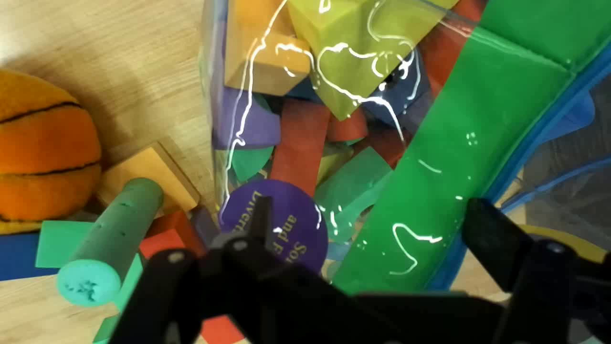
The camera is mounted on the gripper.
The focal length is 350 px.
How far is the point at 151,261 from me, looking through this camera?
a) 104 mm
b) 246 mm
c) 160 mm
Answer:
a
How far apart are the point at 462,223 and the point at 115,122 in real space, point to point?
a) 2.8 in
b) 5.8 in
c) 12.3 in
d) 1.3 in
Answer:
c
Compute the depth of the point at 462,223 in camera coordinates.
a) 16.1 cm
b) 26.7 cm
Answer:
a
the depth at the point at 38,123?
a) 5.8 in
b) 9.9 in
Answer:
b
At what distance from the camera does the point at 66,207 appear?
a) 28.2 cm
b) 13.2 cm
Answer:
a
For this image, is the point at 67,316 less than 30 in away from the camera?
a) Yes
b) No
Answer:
a
